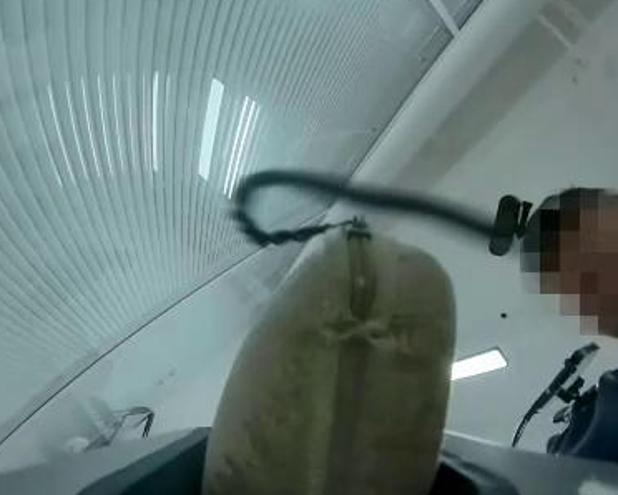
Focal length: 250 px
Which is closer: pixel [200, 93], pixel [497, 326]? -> pixel [200, 93]
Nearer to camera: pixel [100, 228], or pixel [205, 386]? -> pixel [100, 228]
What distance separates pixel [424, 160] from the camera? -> 211.2 centimetres
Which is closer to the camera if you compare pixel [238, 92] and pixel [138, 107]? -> pixel [138, 107]
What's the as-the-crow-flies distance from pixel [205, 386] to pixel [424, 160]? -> 328.8 centimetres
